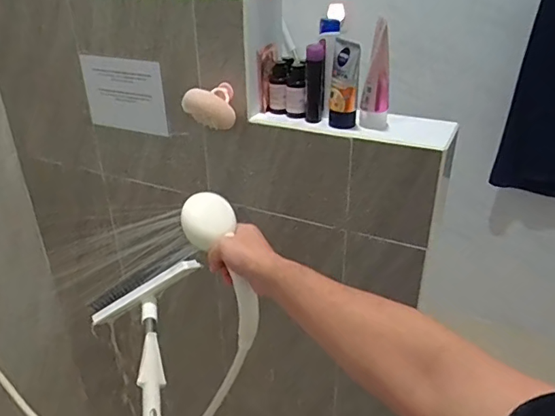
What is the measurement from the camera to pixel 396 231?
0.815 meters

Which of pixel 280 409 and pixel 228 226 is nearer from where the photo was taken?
pixel 228 226

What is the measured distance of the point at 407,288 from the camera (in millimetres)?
876

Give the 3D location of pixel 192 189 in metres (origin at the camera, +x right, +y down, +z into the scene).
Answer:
(-0.175, -0.037, 0.982)

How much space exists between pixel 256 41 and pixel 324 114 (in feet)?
0.574

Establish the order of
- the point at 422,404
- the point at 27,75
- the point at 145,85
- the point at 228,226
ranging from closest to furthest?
the point at 422,404 → the point at 228,226 → the point at 145,85 → the point at 27,75

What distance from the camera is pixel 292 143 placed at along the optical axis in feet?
2.723

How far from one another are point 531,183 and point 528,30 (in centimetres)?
44.7

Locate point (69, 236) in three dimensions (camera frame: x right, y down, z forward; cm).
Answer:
(-52.0, 7.1, 120.2)

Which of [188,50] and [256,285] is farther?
[188,50]

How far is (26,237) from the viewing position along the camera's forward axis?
4.157 ft

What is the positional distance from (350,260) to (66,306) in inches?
38.15

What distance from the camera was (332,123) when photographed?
813 mm

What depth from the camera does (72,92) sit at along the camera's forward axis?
1.021 metres

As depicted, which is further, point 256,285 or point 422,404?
point 256,285

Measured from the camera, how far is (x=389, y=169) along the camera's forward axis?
2.510 feet

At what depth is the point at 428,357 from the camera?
16.79 inches

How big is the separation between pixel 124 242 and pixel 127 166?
0.197m

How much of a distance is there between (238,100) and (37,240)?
77.9 centimetres

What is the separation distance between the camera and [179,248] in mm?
787

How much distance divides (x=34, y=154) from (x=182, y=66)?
517 mm

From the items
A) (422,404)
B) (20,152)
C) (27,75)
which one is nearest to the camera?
(422,404)

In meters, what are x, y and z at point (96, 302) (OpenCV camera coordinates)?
(-0.339, 0.177, 0.901)
